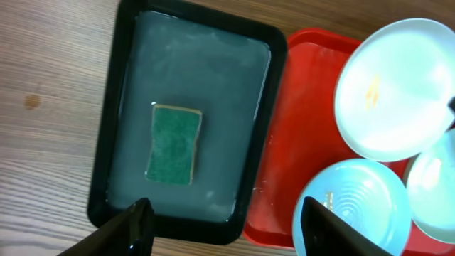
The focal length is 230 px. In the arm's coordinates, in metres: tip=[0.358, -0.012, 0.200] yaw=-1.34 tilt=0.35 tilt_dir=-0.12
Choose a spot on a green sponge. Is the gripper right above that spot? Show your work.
Green sponge: pixel (174, 144)
Spot straight below the gripper: (207, 133)
Offset right in the picture ≈ -0.041 m
Offset up in the picture ≈ -0.009 m
Picture right, in the arm's axes = (cos(yaw), sin(yaw)) = (cos(-1.34), sin(-1.34)) = (0.229, -0.973)
Picture up, in the arm's axes = (-sin(yaw), cos(yaw)) = (0.973, 0.229)
Move = offset right * picture right + offset up * picture up = -0.041 * (0.229, -0.973) + (-0.009) * (0.973, 0.229) = (-0.018, 0.038) m
Target = tip + move = (0.358, -0.012) + (-0.018, 0.038) = (0.340, 0.026) m
Length of the move = sqrt((-0.018)^2 + 0.038^2) = 0.042 m
Lined up (within 0.02 m)? 0.042 >= 0.02, so no
